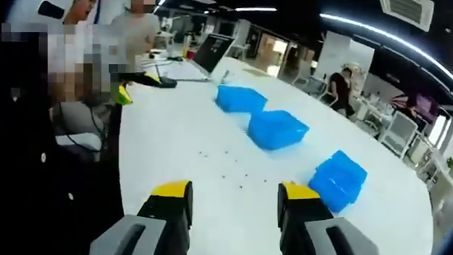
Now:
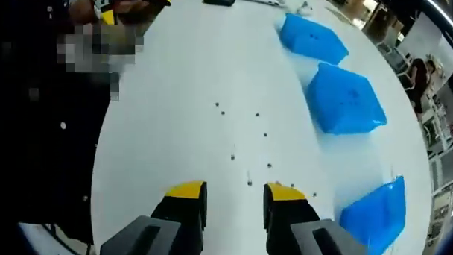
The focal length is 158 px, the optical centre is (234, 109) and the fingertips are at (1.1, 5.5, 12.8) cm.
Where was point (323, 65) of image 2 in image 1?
[254, 112]
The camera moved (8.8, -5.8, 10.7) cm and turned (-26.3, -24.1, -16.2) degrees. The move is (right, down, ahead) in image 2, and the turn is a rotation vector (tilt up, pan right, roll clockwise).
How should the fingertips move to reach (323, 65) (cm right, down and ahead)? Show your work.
Match in image 1: (254, 112)
Lens distortion: too large to triangulate
Depth by eye ≈ 24.1 cm
Right of the camera ≈ 16.0 cm
Down from the camera ≈ -8.0 cm
From the fingertips = (right, down, depth) − fingertips = (16.0, -8.0, 24.1) − (1.1, 5.5, 12.8) = (14.9, -13.5, 11.3) cm
Between the fingers? no
